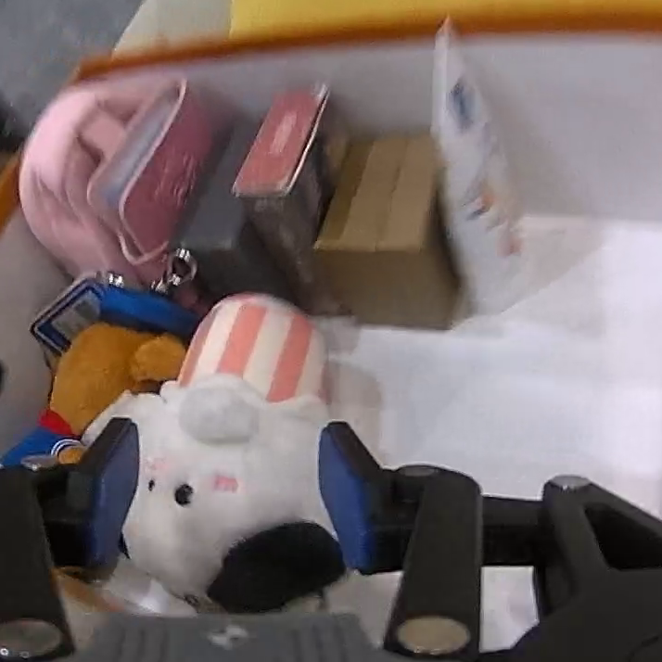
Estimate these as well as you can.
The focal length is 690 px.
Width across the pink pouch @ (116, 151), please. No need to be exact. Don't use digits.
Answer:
seven centimetres
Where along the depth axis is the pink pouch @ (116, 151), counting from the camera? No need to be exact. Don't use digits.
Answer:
twenty-seven centimetres
